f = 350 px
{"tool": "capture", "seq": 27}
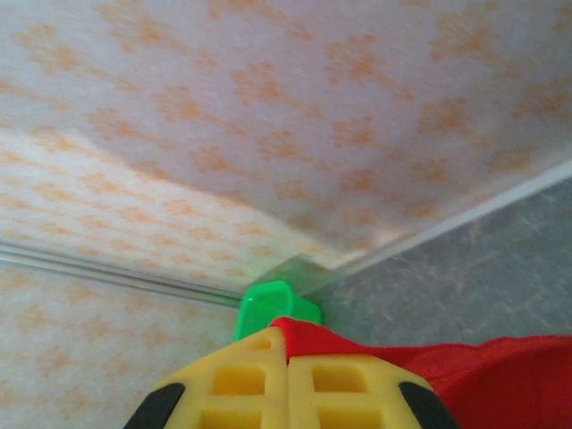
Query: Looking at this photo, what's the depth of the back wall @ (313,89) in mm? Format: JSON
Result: {"result_mm": 349}
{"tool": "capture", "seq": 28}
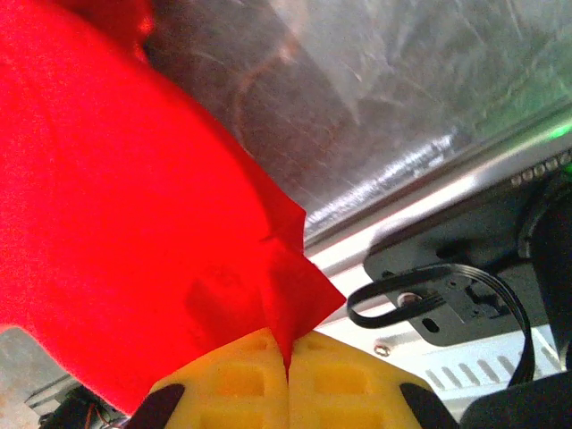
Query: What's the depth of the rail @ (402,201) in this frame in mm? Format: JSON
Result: {"result_mm": 162}
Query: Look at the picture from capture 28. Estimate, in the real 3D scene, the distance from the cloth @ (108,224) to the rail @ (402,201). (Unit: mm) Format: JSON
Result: {"result_mm": 149}
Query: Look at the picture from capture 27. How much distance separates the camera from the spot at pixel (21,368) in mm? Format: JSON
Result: {"result_mm": 664}
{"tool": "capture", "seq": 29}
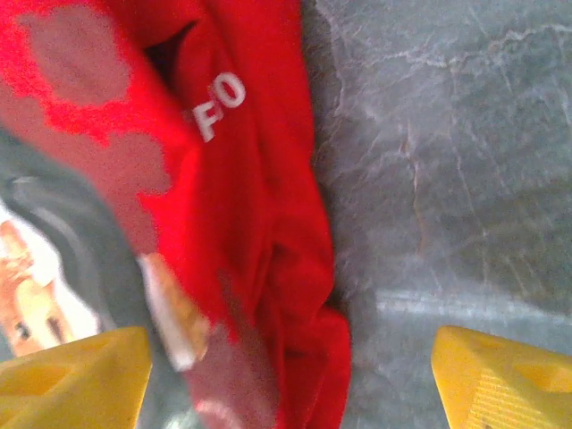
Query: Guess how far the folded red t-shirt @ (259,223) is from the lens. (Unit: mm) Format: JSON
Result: {"result_mm": 99}
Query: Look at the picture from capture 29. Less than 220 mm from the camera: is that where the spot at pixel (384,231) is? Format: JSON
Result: {"result": true}
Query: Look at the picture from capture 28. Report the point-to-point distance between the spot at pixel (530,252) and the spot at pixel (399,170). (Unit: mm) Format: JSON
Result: {"result_mm": 60}
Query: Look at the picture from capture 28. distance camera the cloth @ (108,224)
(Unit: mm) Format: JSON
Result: {"result_mm": 182}
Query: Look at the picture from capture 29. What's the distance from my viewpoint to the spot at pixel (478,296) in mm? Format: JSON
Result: {"result_mm": 108}
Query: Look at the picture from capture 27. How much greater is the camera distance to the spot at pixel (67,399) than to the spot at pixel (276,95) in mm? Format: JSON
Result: {"result_mm": 321}
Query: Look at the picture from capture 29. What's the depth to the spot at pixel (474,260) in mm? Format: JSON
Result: {"result_mm": 105}
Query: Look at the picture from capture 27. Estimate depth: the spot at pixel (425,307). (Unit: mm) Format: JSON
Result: {"result_mm": 507}
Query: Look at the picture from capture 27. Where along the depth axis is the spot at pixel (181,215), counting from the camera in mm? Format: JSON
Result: {"result_mm": 586}
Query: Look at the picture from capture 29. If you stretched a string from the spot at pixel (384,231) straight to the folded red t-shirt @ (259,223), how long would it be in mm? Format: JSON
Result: {"result_mm": 44}
